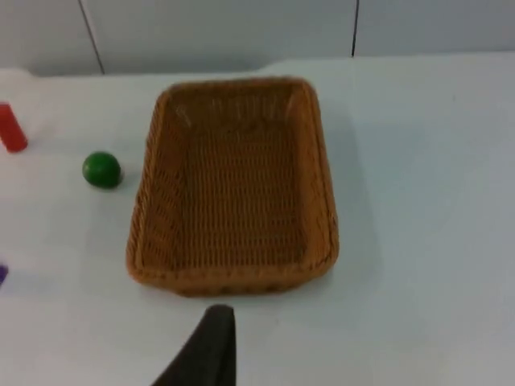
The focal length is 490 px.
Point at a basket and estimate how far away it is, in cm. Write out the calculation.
Location: (235, 213)
Edges: (138, 191), (330, 182)
Size in the image = sqrt((330 - 138)^2 + (191 - 182)^2) = 192 px
True size: about 19.7 cm
Distance from the camera = focal length * true size / size in the image = 490 * 19.7 / 192 = 50.3 cm
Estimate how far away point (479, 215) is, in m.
0.531
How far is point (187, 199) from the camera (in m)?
0.572
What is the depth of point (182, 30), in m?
0.742
